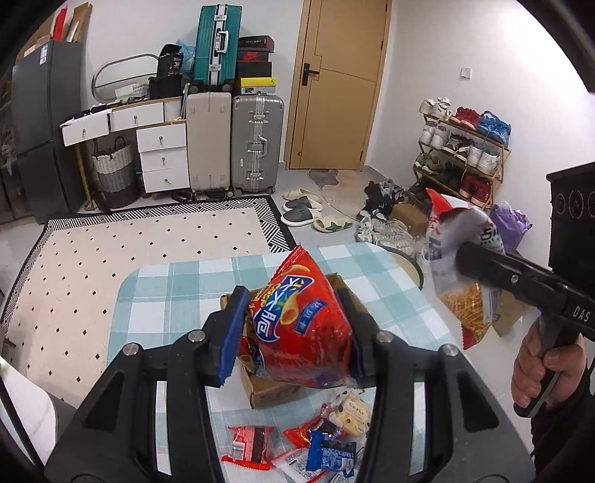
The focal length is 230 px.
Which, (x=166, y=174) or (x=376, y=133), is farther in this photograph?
(x=376, y=133)

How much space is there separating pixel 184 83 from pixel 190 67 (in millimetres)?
160

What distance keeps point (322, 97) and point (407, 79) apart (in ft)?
3.412

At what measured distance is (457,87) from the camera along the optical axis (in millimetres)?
1366

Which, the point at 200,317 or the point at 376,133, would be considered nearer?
the point at 200,317

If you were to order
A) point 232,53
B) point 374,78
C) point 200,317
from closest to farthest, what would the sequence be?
point 200,317 < point 232,53 < point 374,78

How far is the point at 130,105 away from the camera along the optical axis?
123.1 cm

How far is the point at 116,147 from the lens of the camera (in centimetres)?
152.6

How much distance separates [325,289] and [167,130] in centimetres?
190.9

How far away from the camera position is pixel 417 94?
184.6cm

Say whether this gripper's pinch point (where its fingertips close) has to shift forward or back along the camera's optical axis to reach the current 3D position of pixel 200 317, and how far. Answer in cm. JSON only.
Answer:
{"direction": "forward", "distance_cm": 34.9}

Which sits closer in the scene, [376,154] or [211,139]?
[211,139]

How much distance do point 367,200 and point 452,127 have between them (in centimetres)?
108.2

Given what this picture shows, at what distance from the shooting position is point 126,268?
121.5 centimetres

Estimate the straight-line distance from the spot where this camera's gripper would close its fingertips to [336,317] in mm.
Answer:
48

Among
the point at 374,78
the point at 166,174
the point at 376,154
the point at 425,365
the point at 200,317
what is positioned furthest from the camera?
the point at 376,154

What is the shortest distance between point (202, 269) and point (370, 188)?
204.2 cm

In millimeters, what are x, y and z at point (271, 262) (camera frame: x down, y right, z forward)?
(84, -58, 665)

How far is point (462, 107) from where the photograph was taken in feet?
4.285

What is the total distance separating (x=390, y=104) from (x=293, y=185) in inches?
62.47

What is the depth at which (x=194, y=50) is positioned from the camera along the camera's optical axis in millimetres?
1283

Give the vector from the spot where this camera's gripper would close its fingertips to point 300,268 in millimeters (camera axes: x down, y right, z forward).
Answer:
(-17, 5, -15)

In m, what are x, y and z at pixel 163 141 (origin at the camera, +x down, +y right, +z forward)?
(-0.748, -1.032, 1.528)

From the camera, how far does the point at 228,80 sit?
150.3cm

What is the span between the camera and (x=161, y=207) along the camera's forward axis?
5.855ft

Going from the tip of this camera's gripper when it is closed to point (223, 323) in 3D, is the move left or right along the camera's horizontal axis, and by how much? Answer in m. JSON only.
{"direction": "left", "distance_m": 0.027}

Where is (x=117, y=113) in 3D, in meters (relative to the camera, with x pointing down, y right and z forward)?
(-0.937, -1.346, 1.202)
